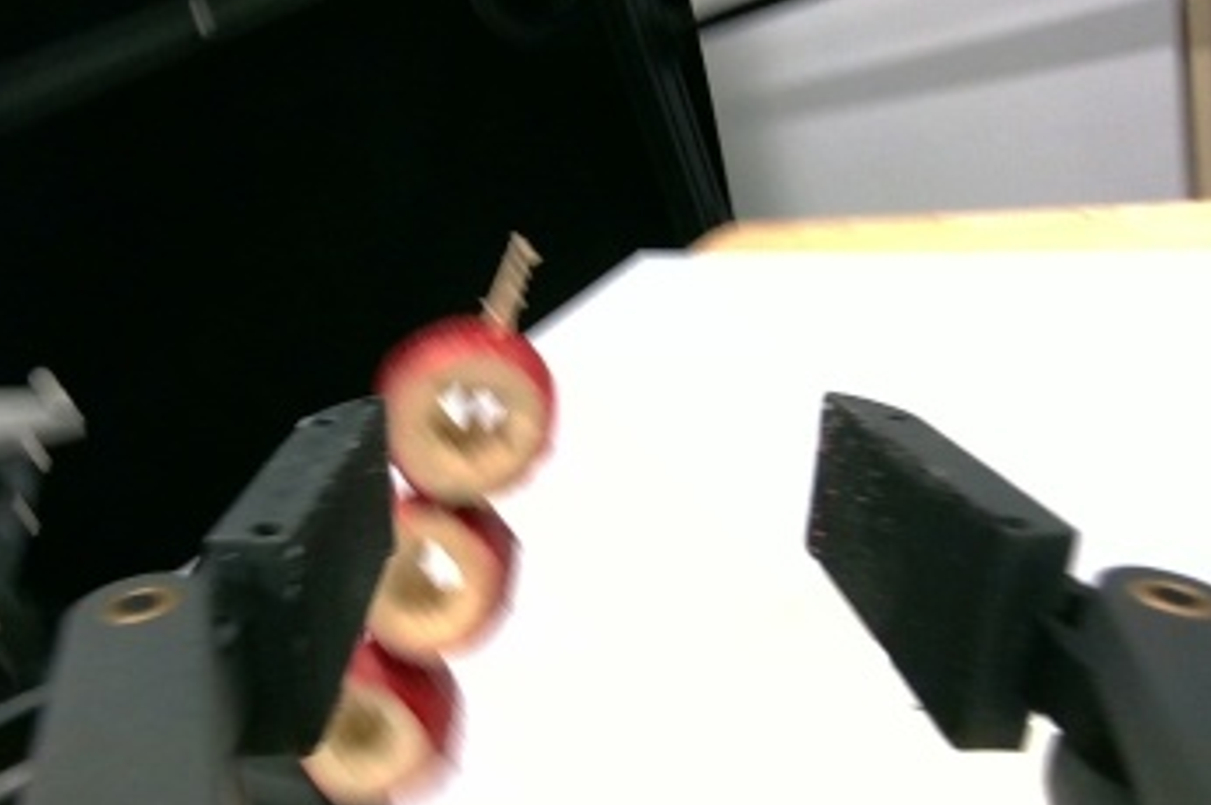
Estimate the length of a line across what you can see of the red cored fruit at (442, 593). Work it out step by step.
Physical size ~ 2.7 cm
Edges: (425, 660), (464, 508)
Size in pixels = sqrt((464 - 425)**2 + (660 - 508)**2) = 157 px
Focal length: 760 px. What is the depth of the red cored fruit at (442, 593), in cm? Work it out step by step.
Distance = focal length * physical size / size in pixels = 760 * 2.7 / 157 = 13.1 cm
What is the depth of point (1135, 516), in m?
0.23
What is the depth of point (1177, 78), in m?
1.18
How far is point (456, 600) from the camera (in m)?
0.13
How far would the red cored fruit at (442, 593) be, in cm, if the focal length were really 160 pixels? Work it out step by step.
Distance = focal length * physical size / size in pixels = 160 * 2.7 / 157 = 2.8 cm
